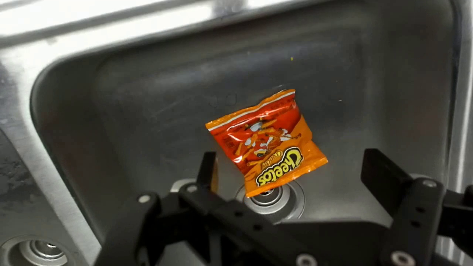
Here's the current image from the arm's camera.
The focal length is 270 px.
<question>distance camera the basin near (x=127, y=99)
[mm] A rough figure will do. Digits only.</question>
<answer>337</answer>
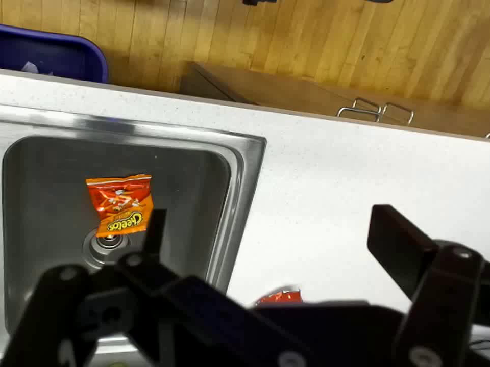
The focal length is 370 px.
<question>distance camera the snack packet near (x=121, y=199)
[mm] A rough figure will do. Digits only.</question>
<answer>748</answer>
